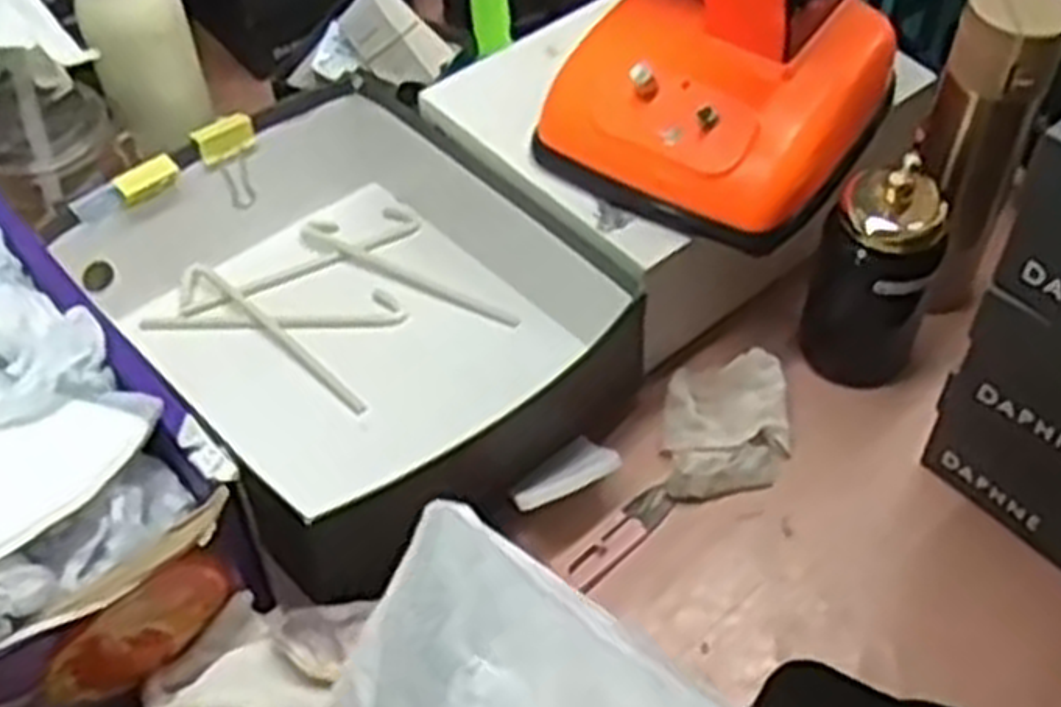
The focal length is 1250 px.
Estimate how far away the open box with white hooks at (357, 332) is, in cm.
82.1
